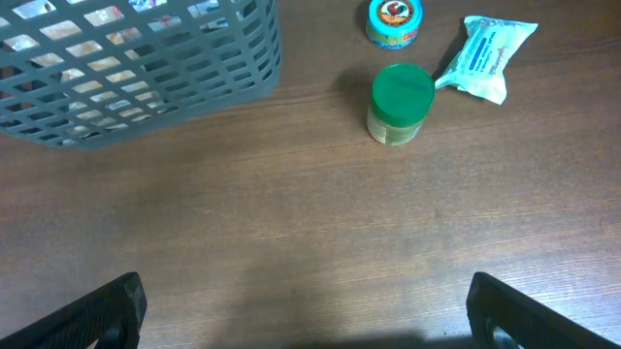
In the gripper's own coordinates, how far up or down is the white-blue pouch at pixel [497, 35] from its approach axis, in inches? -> It's 2.6 inches up.
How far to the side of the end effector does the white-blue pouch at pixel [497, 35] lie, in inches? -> Best guess: 9.4 inches right.
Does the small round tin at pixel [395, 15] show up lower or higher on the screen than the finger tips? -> The small round tin at pixel [395, 15] is higher in the camera image.
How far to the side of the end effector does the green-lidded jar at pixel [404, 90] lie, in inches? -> Best guess: 4.0 inches right.
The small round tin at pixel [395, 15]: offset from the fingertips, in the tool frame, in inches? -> The gripper should go 4.6 inches right, 3.6 inches up and 16.0 inches forward.
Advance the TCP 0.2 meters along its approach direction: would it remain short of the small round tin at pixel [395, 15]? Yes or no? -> yes
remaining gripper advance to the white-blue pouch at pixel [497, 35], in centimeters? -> Roughly 36.3 centimeters.
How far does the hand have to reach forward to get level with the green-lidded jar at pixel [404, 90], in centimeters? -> Roughly 27.2 centimeters.
